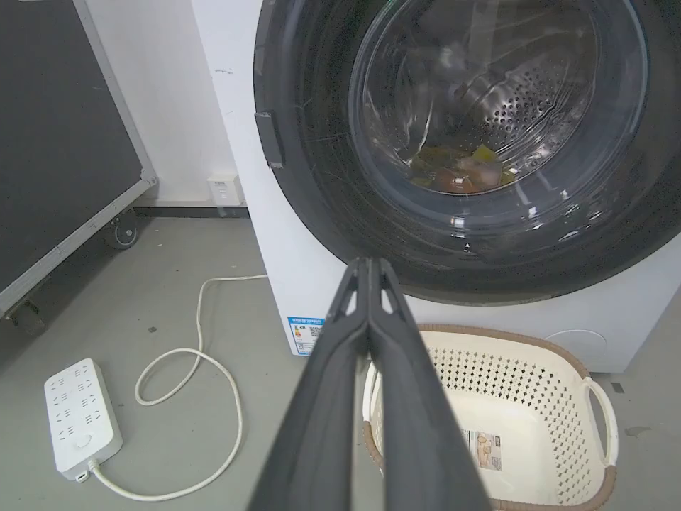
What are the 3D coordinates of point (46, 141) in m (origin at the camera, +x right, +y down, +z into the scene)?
(-0.680, -0.264, 0.832)

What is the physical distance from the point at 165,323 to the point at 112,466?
32.5cm

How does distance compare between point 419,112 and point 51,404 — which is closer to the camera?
point 419,112

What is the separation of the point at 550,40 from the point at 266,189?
0.369 meters

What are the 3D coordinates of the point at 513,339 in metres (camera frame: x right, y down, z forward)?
(0.272, 0.134, 0.525)

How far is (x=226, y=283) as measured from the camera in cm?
96.1

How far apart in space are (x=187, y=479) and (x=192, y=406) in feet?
0.436

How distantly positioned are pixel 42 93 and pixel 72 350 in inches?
23.35

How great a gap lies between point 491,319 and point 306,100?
0.421 metres

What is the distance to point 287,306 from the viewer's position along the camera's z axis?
0.612 metres

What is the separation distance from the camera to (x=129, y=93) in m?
1.019

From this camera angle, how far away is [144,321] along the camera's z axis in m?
0.889

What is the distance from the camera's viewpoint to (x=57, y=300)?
1003 millimetres

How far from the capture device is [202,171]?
1145 millimetres

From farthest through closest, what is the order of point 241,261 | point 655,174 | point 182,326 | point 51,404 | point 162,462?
point 241,261 → point 182,326 → point 51,404 → point 162,462 → point 655,174

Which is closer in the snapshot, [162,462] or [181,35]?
[162,462]

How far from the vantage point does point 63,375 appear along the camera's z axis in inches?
29.60

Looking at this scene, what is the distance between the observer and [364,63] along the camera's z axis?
37.0 cm

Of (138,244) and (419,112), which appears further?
(138,244)

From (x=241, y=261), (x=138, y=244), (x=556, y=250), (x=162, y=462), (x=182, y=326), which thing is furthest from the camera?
(x=138, y=244)

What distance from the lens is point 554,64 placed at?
13.25 inches

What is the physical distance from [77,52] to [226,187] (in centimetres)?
48.7

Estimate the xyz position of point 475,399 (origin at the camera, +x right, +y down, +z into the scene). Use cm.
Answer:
(23.8, 25.7, 59.8)
